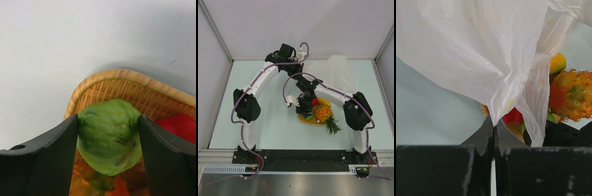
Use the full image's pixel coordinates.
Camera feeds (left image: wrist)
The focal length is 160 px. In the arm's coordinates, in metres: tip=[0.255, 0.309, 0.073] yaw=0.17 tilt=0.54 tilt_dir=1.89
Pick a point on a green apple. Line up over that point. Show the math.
Green apple: pixel (108, 136)
Where the gripper would land: (106, 114)
Gap right in the image ≈ 0.003 m
Gap up in the image ≈ -0.010 m
Image right, in the arm's axes = (cos(yaw), sin(yaw)) = (cos(0.17), sin(0.17)) = (0.986, 0.169)
Image up, in the arm's axes = (-sin(yaw), cos(yaw)) = (-0.169, 0.986)
Move = gap right × image right + gap up × image up = 0.003 × (0.986, 0.169) + (-0.010) × (-0.169, 0.986) = (0.005, -0.009) m
Goal = tip + move = (0.255, 0.309) + (0.005, -0.009) = (0.260, 0.300) m
Length of the move = √(0.005² + (-0.009)²) = 0.010 m
Lined up before the move (within 0.02 m)? 0.010 < 0.02, so yes
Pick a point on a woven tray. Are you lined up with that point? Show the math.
Woven tray: pixel (141, 79)
Where the gripper would land: (106, 114)
Gap right in the image ≈ 0.032 m
Gap up in the image ≈ 0.026 m
Image right, in the arm's axes = (cos(yaw), sin(yaw)) = (cos(0.17), sin(0.17)) = (0.986, 0.169)
Image up, in the arm's axes = (-sin(yaw), cos(yaw)) = (-0.169, 0.986)
Move = gap right × image right + gap up × image up = 0.032 × (0.986, 0.169) + 0.026 × (-0.169, 0.986) = (0.027, 0.031) m
Goal = tip + move = (0.255, 0.309) + (0.027, 0.031) = (0.282, 0.340) m
Length of the move = √(0.027² + 0.031²) = 0.041 m
Lined up (within 0.02 m)? 0.041 ≥ 0.02, so no
